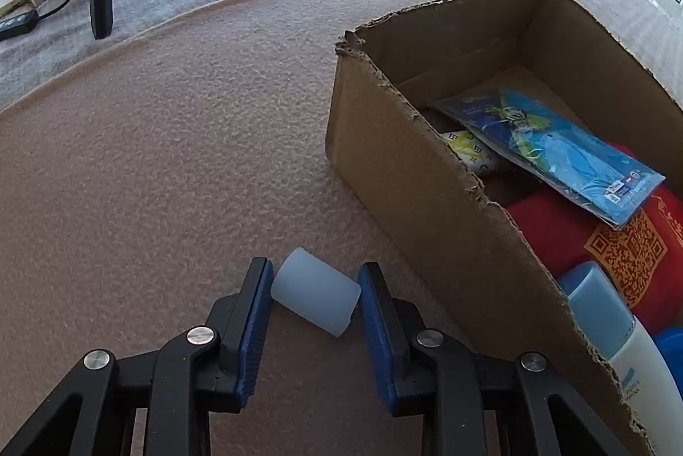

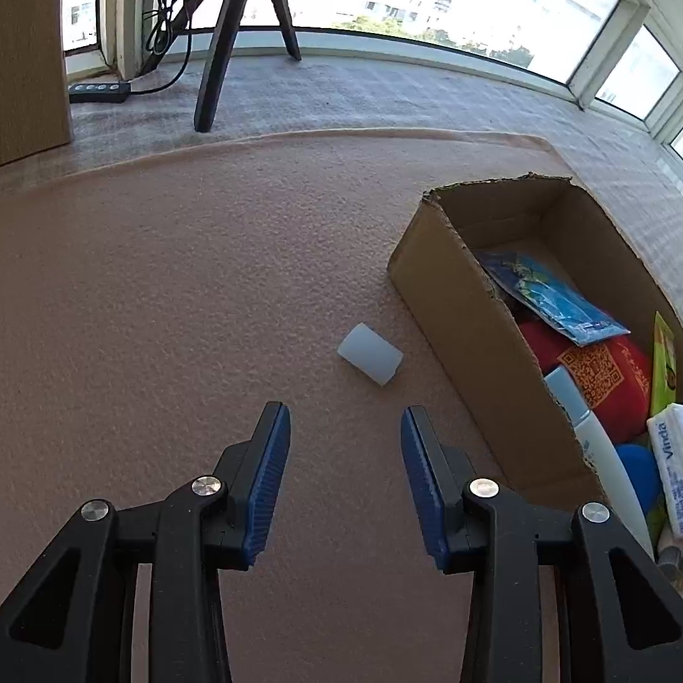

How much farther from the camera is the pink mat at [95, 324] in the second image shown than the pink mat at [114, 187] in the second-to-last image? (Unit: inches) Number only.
1.0
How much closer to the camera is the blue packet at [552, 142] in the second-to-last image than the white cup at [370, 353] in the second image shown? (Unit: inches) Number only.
2.7
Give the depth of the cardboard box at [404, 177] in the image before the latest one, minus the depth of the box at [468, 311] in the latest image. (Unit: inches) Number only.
-2.8
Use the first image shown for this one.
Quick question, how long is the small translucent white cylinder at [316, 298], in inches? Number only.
1.2
